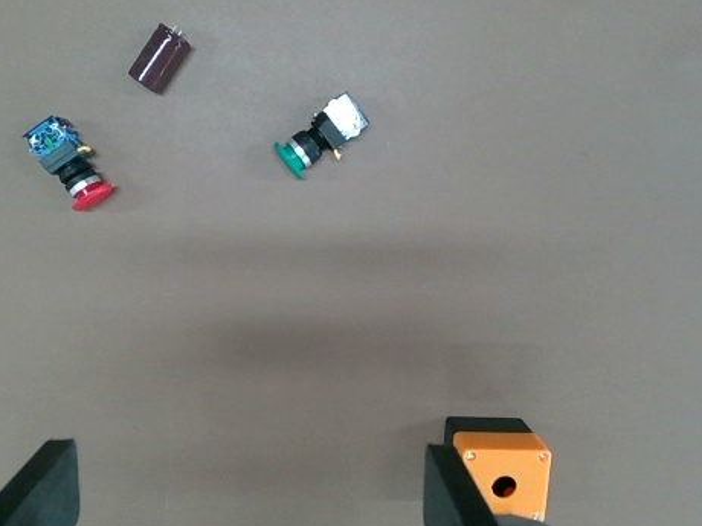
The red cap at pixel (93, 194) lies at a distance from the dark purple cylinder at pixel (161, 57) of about 13.0 centimeters.
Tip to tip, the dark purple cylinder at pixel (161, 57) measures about 5.3 centimeters.
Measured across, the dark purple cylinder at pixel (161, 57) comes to 3.0 centimeters.
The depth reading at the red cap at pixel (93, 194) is 50.8 centimeters.
